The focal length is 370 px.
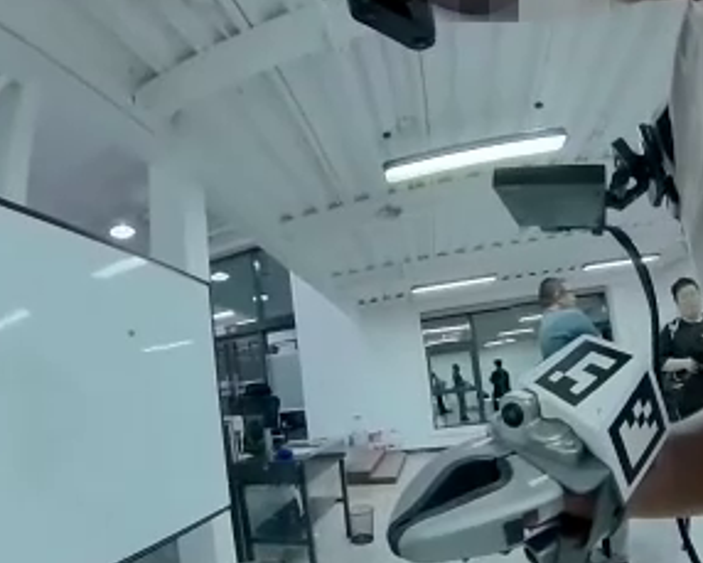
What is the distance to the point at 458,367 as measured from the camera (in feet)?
14.31

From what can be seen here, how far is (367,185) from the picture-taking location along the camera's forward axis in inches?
119.99

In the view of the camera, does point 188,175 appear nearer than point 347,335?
Yes

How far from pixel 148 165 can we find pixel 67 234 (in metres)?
1.30

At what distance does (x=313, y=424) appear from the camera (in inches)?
168.67

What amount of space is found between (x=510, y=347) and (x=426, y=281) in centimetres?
127.1

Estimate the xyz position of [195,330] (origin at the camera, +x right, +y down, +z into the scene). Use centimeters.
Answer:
(-54.8, 15.8, 123.4)

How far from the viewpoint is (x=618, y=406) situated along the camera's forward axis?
0.606 ft

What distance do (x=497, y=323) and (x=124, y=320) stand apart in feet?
14.02

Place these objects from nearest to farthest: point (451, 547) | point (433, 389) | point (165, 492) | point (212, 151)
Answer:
point (451, 547) < point (165, 492) < point (212, 151) < point (433, 389)

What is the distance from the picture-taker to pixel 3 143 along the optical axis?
111.1 centimetres

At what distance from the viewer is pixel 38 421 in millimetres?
568

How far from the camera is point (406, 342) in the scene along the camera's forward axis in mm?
4431

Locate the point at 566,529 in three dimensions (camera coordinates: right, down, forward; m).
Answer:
(0.143, 0.144, 0.189)

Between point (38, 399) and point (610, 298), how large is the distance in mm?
5769

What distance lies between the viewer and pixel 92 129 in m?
1.55

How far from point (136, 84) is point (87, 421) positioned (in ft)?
5.59

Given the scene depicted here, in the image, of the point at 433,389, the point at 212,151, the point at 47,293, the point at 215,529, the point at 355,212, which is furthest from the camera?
the point at 433,389

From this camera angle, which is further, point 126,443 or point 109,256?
point 109,256

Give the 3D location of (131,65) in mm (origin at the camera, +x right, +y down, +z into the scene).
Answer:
(-996, -1123, 1595)

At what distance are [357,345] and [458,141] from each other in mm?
2584

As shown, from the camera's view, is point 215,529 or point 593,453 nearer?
point 593,453

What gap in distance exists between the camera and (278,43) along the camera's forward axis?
1571 millimetres
